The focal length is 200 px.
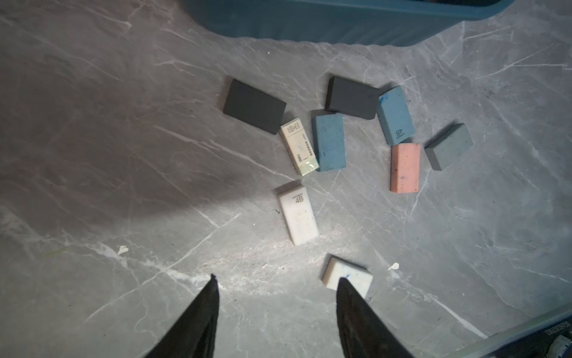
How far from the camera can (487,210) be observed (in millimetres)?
229

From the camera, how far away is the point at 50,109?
0.443 feet

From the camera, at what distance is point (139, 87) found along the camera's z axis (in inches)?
5.71

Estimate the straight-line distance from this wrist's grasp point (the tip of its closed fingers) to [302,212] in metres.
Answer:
0.08

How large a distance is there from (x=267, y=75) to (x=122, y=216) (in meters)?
0.15

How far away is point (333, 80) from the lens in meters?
0.17

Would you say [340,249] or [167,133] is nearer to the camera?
[167,133]

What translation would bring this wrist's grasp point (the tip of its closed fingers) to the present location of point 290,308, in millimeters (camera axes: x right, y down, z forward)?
(9, 65, 92)

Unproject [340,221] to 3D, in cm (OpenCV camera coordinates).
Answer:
(5.7, 4.0, 19.0)

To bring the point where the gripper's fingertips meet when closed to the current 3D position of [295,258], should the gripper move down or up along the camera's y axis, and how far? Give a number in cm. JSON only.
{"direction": "down", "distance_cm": 2.0}

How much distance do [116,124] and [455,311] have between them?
38.0 centimetres

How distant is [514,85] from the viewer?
0.22m

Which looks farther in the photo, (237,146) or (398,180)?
(398,180)

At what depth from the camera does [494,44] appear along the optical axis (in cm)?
20.9

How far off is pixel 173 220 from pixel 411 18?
20.7 cm

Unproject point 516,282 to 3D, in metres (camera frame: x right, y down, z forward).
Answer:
(0.295, 0.124, 0.250)

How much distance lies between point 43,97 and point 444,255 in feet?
1.24

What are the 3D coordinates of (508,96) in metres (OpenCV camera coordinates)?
(0.253, -0.082, 0.220)

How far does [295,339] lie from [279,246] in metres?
0.09

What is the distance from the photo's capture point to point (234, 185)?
166 mm

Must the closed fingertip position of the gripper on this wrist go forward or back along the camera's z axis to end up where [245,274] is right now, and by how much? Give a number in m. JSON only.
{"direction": "forward", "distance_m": 0.080}

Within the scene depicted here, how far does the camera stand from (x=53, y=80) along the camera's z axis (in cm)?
13.4

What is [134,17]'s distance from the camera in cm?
14.0

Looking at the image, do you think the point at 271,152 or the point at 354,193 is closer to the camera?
the point at 271,152

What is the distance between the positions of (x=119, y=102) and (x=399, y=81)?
0.772 ft
